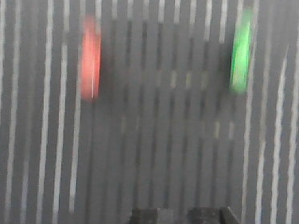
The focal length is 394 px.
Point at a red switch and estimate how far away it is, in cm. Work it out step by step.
Pixel: (90, 58)
Edge pixels: (88, 99), (92, 18)
Span in pixels = √((92 - 88)² + (99 - 18)²) = 81 px
Actual span ≈ 8.5 cm
Distance from the camera = focal length · actual span / span in pixels = 394 · 8.5 / 81 = 41.3 cm
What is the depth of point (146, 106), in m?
0.412
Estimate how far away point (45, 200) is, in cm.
40.7
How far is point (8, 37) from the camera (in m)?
0.405
